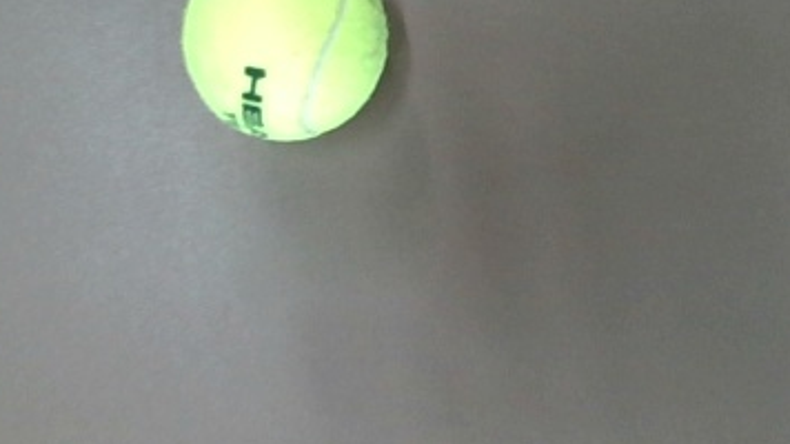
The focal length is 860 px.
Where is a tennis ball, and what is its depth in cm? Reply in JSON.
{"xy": [282, 18], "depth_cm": 25.2}
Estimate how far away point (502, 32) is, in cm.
30.8
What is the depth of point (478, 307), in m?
0.319
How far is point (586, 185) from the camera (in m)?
0.313
